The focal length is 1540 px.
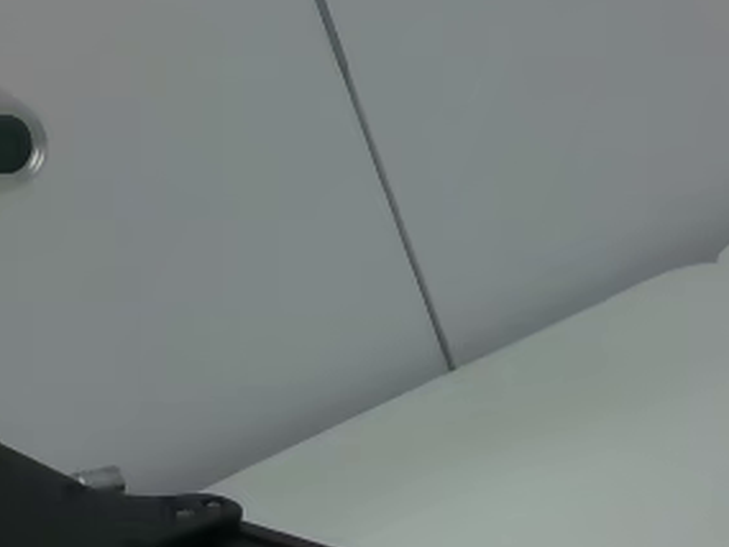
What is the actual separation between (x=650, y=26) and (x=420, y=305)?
0.697ft

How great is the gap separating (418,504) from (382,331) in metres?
0.201

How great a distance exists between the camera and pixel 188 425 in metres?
0.880

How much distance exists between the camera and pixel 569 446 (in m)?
0.725

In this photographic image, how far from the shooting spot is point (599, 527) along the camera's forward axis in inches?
24.76

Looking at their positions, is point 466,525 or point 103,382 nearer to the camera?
point 466,525

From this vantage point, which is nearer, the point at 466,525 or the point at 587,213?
the point at 466,525

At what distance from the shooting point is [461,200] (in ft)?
2.996

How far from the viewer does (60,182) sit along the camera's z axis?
841 millimetres

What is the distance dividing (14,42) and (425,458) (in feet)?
1.016

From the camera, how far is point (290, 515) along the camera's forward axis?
76.8 cm

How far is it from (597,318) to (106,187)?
0.939 ft

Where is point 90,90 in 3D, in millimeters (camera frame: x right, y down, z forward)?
(-148, -99, 839)

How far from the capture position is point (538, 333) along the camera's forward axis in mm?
903

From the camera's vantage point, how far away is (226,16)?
2.808ft

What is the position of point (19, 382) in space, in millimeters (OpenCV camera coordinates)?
(-191, 60, 848)

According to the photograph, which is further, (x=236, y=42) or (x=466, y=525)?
(x=236, y=42)

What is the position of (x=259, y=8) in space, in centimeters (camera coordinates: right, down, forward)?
(-5.8, -14.6, 86.0)

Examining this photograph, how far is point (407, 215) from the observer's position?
905 mm

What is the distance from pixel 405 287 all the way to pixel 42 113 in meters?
0.232

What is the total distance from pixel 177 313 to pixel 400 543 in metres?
0.240
